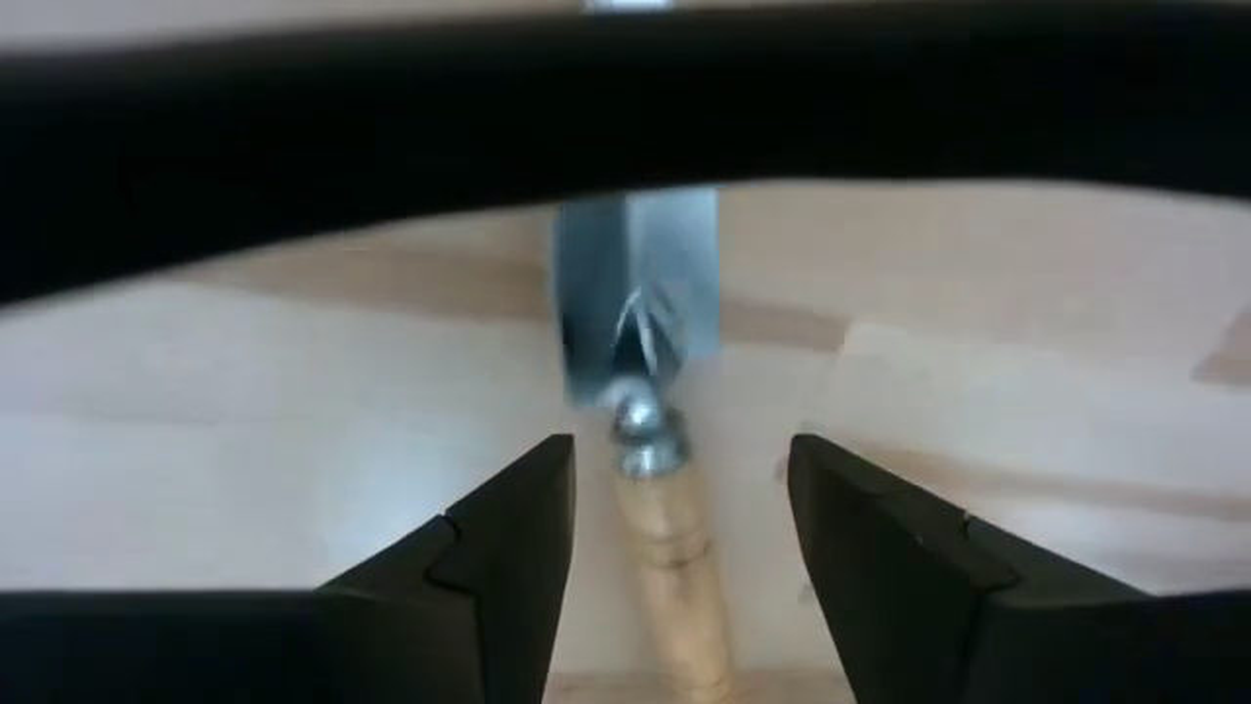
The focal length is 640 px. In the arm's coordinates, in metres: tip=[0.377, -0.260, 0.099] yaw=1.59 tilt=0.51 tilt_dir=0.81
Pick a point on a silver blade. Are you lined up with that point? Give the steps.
Silver blade: at (630, 294)
Going straight down, the gripper lands at: (632, 373)
Offset right in the picture ≈ 0.000 m
Offset up in the picture ≈ 0.017 m
Picture right, in the arm's axes = (cos(yaw), sin(yaw)) = (cos(1.59), sin(1.59)) = (-0.019, 1.000)
Picture up, in the arm's axes = (-sin(yaw), cos(yaw)) = (-1.000, -0.019)
Move = offset right · picture right + offset up · picture up = 0.000 · (-0.019, 1.000) + 0.017 · (-1.000, -0.019) = (-0.017, 0.000) m
Goal = tip + move = (0.377, -0.260) + (-0.017, 0.000) = (0.360, -0.260) m
Length of the move = √((-0.017)² + 0.000²) = 0.017 m
Lined up (within 0.02 m)? 0.017 < 0.02, so yes
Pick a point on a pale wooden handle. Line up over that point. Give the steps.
Pale wooden handle: at (667, 575)
Going straight down, the gripper lands at: (632, 373)
Offset right in the picture ≈ 0.005 m
Offset up in the picture ≈ -0.060 m
Picture right, in the arm's axes = (cos(yaw), sin(yaw)) = (cos(1.59), sin(1.59)) = (-0.019, 1.000)
Picture up, in the arm's axes = (-sin(yaw), cos(yaw)) = (-1.000, -0.019)
Move = offset right · picture right + offset up · picture up = 0.005 · (-0.019, 1.000) + (-0.060) · (-1.000, -0.019) = (0.060, 0.006) m
Goal = tip + move = (0.377, -0.260) + (0.060, 0.006) = (0.437, -0.254) m
Length of the move = √(0.060² + 0.006²) = 0.060 m
Lined up already (within 0.02 m)? 0.060 ≥ 0.02, so no
